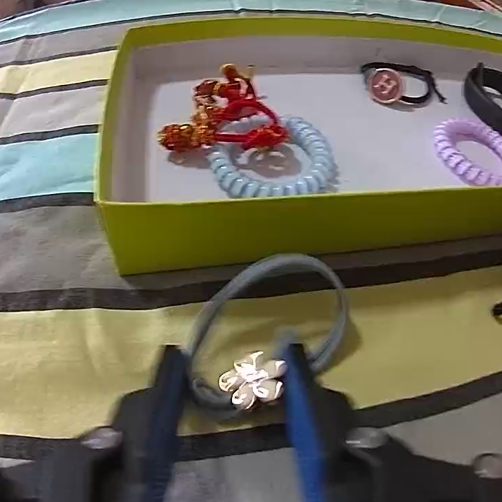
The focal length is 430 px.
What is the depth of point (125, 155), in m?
0.174
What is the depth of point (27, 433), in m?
0.109
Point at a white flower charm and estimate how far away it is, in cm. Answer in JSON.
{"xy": [254, 380], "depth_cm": 11.7}
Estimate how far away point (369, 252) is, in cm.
15.6
